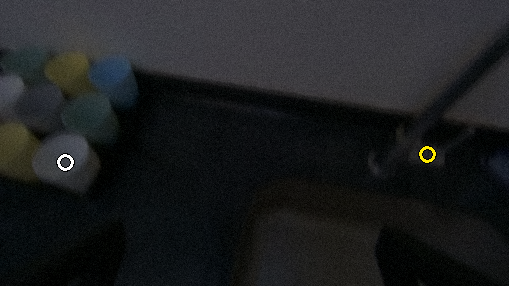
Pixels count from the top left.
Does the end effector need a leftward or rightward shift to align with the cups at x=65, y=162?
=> Pretty sure it's left.
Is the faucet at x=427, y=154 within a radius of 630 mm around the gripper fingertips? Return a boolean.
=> true
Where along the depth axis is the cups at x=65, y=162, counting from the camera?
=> It's 372 mm away.
